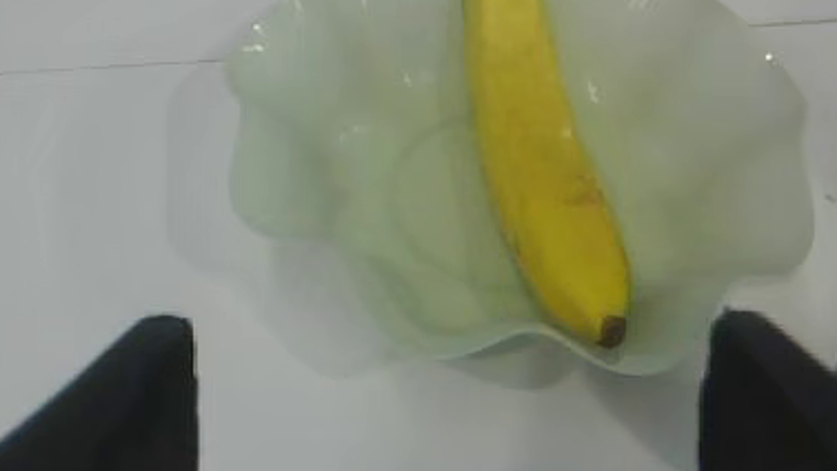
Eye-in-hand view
The gripper's remaining advance to be level with the plate near (696, 185) is 29.0 cm.
From the hand's current position, the plate near (696, 185) is to the right.
